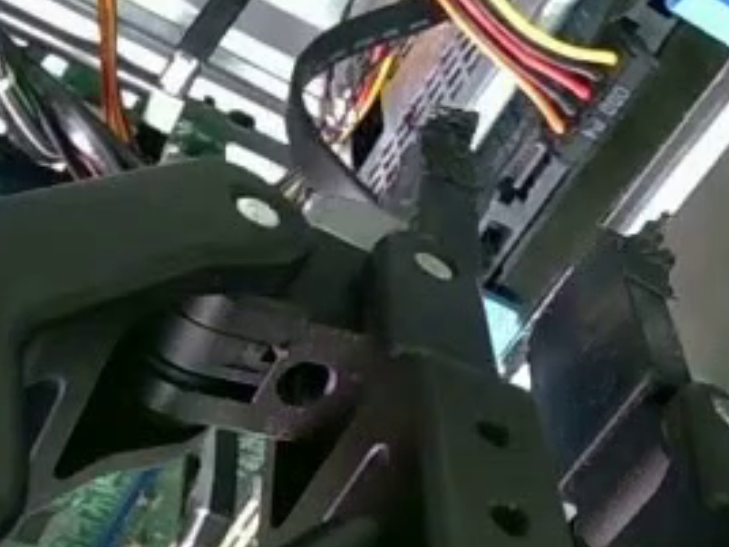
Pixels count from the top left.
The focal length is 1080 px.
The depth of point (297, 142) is 20 centimeters.
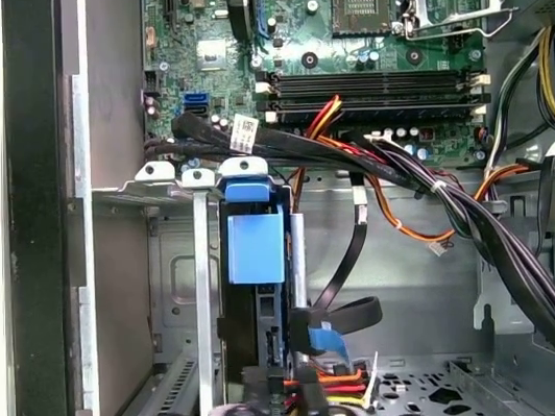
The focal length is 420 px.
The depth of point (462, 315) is 32 centimeters.
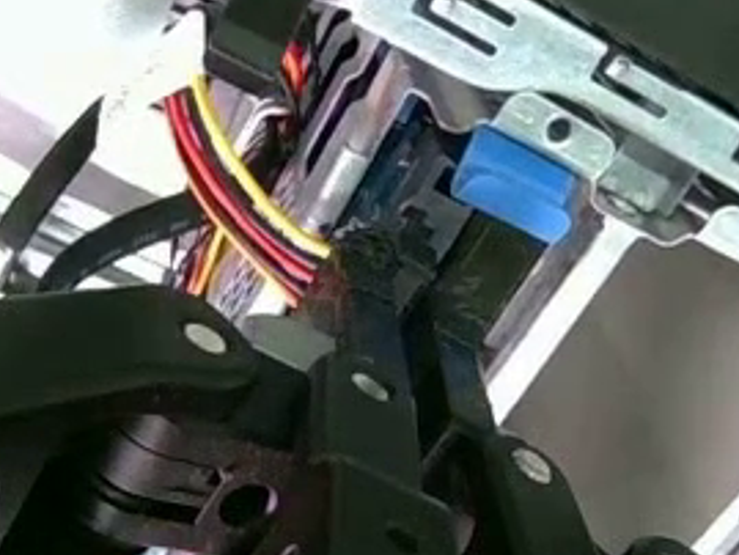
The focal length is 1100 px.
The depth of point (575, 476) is 26 centimeters.
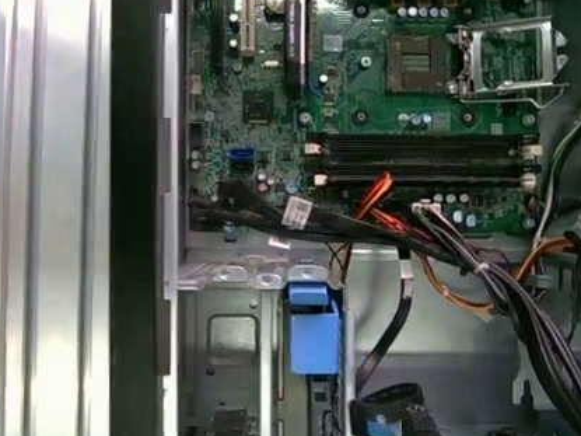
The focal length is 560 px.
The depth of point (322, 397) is 25 centimeters.
